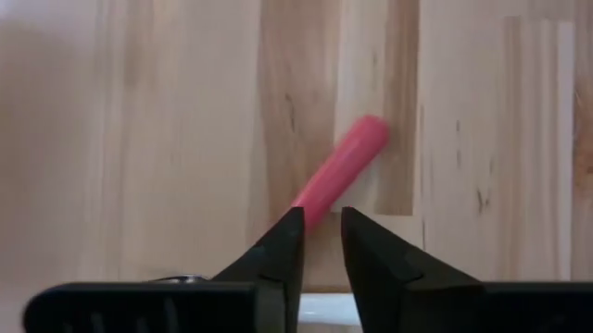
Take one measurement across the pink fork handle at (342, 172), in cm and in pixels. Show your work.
Actual size ≈ 1.8 cm
Opposite edges: (327, 159), (353, 181)
Size in the image = √((353 - 327)² + (181 - 159)²) = 34 px
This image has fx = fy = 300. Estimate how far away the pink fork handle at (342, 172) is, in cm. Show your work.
Distance = focal length · actual size / size in the image = 300 · 1.8 / 34 = 15.9 cm
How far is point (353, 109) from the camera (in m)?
0.16
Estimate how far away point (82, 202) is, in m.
0.15
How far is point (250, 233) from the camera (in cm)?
15.5
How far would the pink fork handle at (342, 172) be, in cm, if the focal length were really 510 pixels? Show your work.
Distance = focal length · actual size / size in the image = 510 · 1.8 / 34 = 27.0 cm
